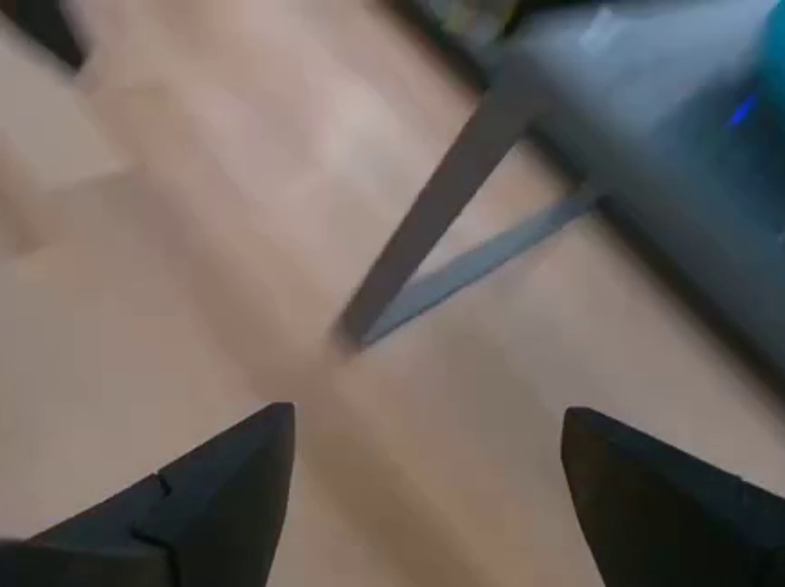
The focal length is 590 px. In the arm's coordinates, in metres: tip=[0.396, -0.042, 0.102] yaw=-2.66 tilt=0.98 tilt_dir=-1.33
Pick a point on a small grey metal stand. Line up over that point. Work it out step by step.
Small grey metal stand: at (511, 108)
Where the gripper would land: (303, 558)
Offset right in the image ≈ 0.021 m
Offset up in the image ≈ 0.090 m
Image right, in the arm's axes = (cos(yaw), sin(yaw)) = (cos(-2.66), sin(-2.66)) = (-0.886, -0.463)
Image up, in the arm's axes = (-sin(yaw), cos(yaw)) = (0.463, -0.886)
Move = offset right · image right + offset up · image up = 0.021 · (-0.886, -0.463) + 0.090 · (0.463, -0.886) = (0.023, -0.089) m
New position = tip + move = (0.396, -0.042) + (0.023, -0.089) = (0.419, -0.131) m
Distance to move = √(0.023² + (-0.089)²) = 0.092 m
Lined up before moving (within 0.02 m)? 0.092 ≥ 0.02, so no
